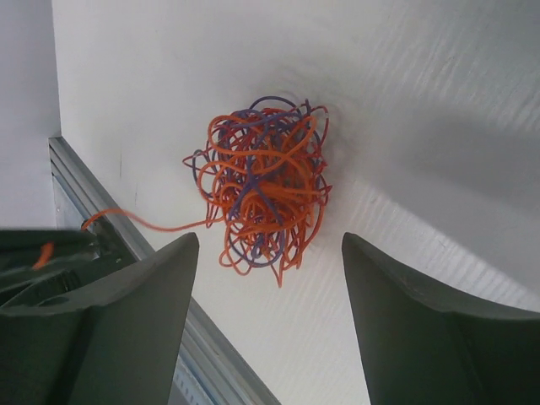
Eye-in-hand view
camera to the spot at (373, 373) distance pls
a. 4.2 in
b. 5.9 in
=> a.
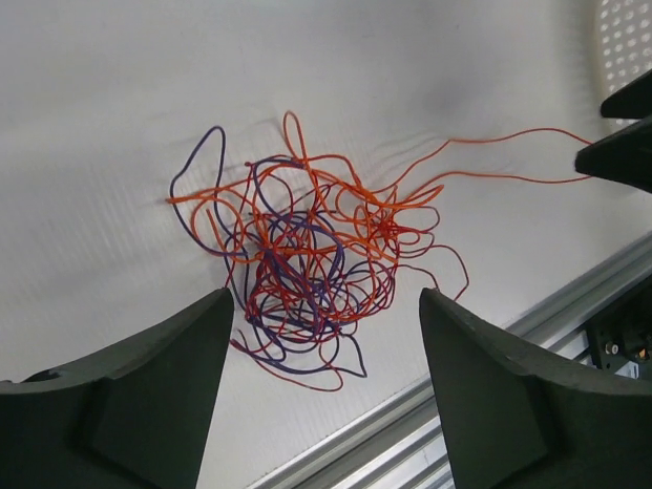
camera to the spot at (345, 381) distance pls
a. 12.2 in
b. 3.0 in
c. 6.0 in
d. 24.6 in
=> a.
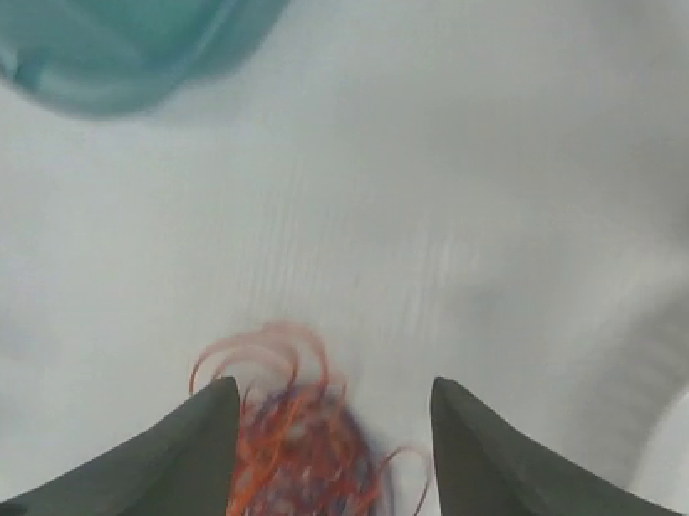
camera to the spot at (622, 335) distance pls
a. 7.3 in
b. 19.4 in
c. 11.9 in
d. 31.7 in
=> c.
